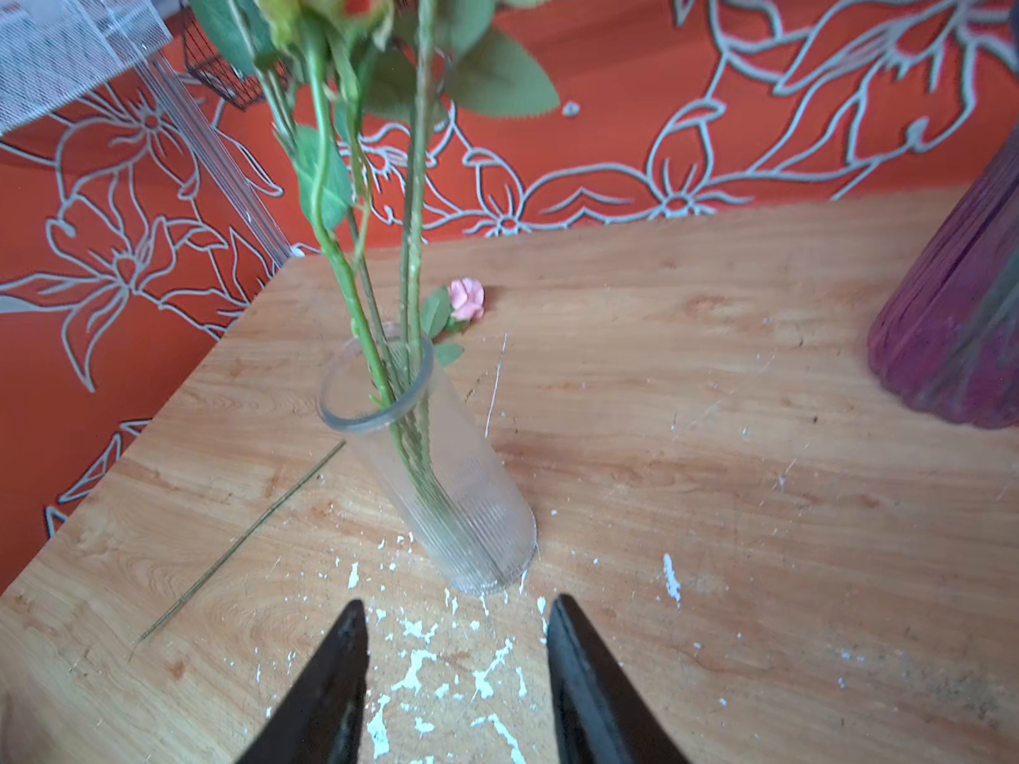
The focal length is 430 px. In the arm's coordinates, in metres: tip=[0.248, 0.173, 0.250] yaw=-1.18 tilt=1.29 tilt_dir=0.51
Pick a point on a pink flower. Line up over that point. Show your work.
Pink flower: at (464, 290)
Going straight down, the gripper lands at: (605, 756)
Error right in the picture ≈ -0.061 m
Error up in the picture ≈ 0.400 m
Picture right, in the arm's axes = (cos(yaw), sin(yaw)) = (cos(-1.18), sin(-1.18)) = (0.381, -0.925)
Picture up, in the arm's axes = (-sin(yaw), cos(yaw)) = (0.925, 0.381)
Move = error right · picture right + error up · picture up = -0.061 · (0.381, -0.925) + 0.400 · (0.925, 0.381) = (0.347, 0.209) m
New position = tip + move = (0.248, 0.173) + (0.347, 0.209) = (0.595, 0.382) m
Distance to move = √(0.347² + 0.209²) = 0.405 m
Already lined up (within 0.02 m)? 0.405 ≥ 0.02, so no
